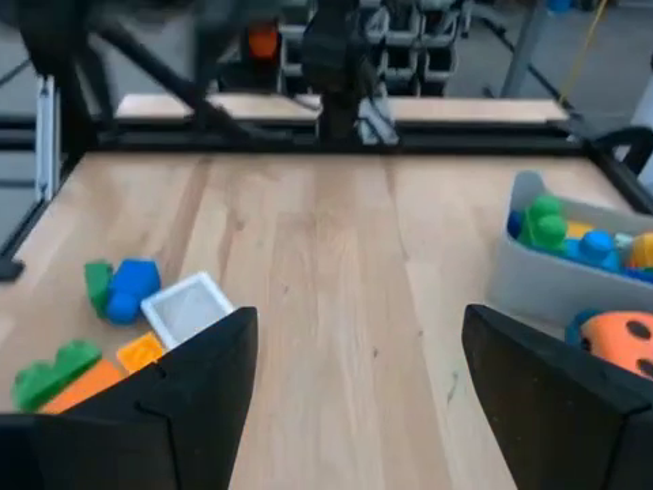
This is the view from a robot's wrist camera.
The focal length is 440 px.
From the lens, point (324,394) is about 35.5cm away.
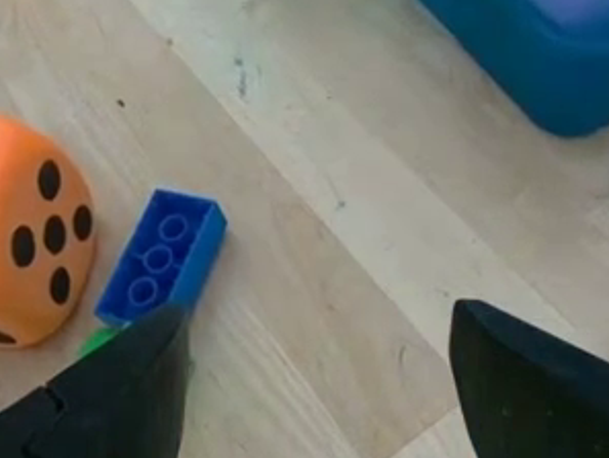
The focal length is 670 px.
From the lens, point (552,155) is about 29.6cm away.
